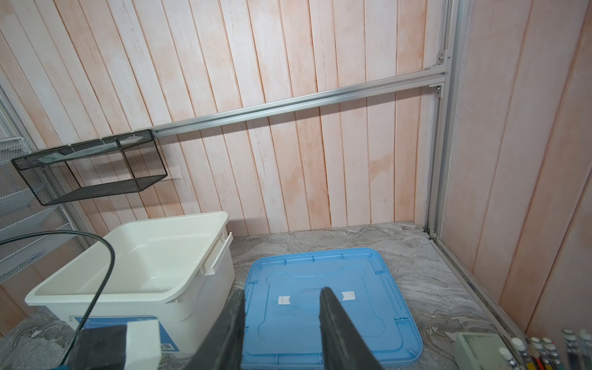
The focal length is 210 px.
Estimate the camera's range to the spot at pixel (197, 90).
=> It's 57.1 centimeters away.
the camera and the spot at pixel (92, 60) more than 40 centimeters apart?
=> Yes.
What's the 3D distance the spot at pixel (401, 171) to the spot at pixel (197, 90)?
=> Close to 60.4 centimeters.
